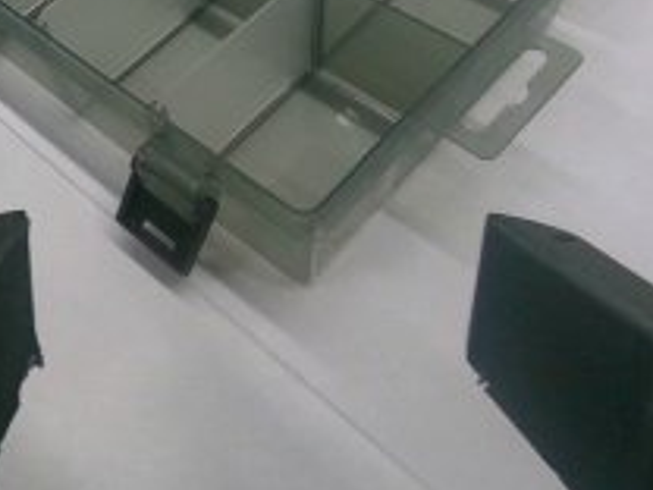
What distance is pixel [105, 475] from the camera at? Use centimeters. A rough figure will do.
about 16 cm

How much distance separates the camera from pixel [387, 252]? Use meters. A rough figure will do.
about 0.20 m

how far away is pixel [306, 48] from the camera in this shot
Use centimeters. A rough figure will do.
about 21 cm

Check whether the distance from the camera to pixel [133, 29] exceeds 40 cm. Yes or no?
no

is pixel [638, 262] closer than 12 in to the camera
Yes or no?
yes

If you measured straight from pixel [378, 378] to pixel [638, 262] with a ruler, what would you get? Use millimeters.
about 77 mm

